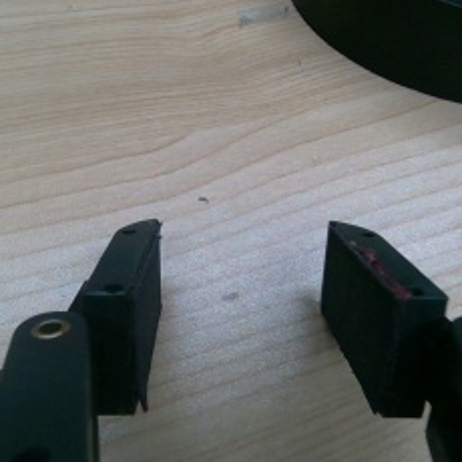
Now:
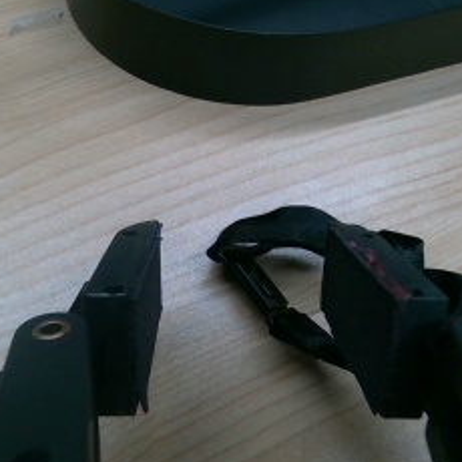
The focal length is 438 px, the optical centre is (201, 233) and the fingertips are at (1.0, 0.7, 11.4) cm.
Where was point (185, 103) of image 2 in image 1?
[432, 103]
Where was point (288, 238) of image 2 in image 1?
out of view
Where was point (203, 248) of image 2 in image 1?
out of view
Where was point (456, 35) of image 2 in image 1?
out of view
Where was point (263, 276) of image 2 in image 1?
out of view
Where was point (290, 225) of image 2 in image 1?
out of view
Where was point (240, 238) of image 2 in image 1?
out of view
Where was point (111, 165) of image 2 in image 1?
[366, 161]
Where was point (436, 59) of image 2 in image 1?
out of view
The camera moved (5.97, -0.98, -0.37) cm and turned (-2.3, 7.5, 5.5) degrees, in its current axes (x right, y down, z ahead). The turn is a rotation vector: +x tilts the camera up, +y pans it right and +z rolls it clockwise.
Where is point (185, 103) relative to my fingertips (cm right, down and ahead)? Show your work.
In image 1: (432, 103)
Lens distortion: small
Without the rotation = (432, 103) rotated by (2.3, -7.5, -5.5) degrees = (352, 73)
Shift in x = 352 - 185 = 167 px
Pixels from centre = 352 - 201 = 151 px
Depth = (focal length × move right - pixels from centre × move ahead) / shift = (438 × 5.97 - 151 × (-0.37)) / 167 = (2614.86 - (-55.87)) / 167 = 2670.73 / 167 = 16.0 cm
Right of the camera = (x - centre x) × depth / focal length = (185 - 201) × 16.0 / 438 = -0.6 cm
Down from the camera = (y - centre y) × depth / focal length = (103 - 233) × 16.0 / 438 = -4.7 cm
From the fingertips = (right, down, depth) - fingertips = (-0.6, -4.7, 16.0) - (1.0, 0.7, 11.4) = (-1.6, -5.4, 4.6) cm
Would closing now pinch that exact spot? no
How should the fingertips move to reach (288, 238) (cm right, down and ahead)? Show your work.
In image 1: out of view, so can't triangulate
Estimated depth ≈ 12.1 cm
Right of the camera = (x - centre x) × depth / focal length = (288 - 201) × 12.1 / 438 = 2.4 cm
Down from the camera = (y - centre y) × depth / focal length = (238 - 233) × 12.1 / 438 = 0.1 cm
From the fingertips = (right, down, depth) - fingertips = (2.4, 0.1, 12.1) - (1.0, 0.7, 11.4) = (1.4, -0.6, 0.7) cm
Would closing now pinch that exact spot? maybe
